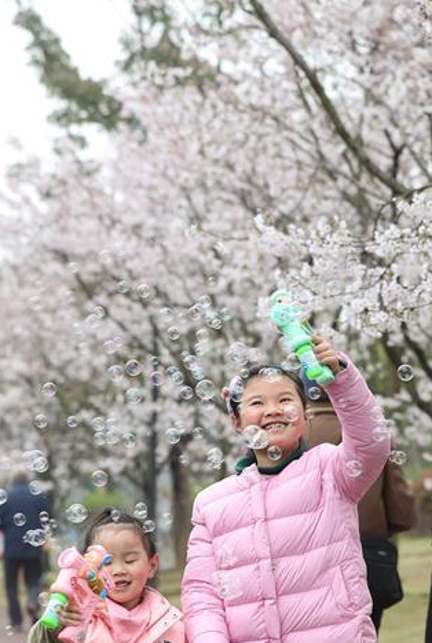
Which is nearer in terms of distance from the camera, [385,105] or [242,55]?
[385,105]

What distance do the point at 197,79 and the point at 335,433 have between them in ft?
48.1

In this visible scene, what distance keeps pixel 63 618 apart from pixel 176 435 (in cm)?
202

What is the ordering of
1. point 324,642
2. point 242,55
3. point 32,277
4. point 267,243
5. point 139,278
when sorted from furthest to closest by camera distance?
point 32,277
point 139,278
point 242,55
point 267,243
point 324,642

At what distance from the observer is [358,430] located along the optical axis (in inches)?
216

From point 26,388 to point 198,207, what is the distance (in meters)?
15.2

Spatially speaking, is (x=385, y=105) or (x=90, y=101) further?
(x=90, y=101)

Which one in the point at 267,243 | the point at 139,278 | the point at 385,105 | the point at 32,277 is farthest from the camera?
the point at 32,277

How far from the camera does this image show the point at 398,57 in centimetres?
1625

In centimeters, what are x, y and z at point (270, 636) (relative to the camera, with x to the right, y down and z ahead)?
(16, 95, 544)

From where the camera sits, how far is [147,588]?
570cm

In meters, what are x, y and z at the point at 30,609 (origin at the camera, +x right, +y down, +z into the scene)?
(-2.15, 3.34, 20.97)

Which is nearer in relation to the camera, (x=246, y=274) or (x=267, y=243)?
(x=267, y=243)

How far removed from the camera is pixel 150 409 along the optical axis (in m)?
25.7

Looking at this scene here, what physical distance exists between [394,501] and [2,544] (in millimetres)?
12089

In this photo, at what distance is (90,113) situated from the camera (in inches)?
1506

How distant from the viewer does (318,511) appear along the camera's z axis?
5564mm

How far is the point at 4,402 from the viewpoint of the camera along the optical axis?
37387mm

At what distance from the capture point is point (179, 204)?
77.4 ft

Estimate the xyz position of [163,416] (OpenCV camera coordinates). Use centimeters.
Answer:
(-80, 143, 2716)

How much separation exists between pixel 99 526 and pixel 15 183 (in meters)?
26.8

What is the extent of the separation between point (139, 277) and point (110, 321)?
1.89 metres

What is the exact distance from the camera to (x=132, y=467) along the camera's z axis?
34968 mm
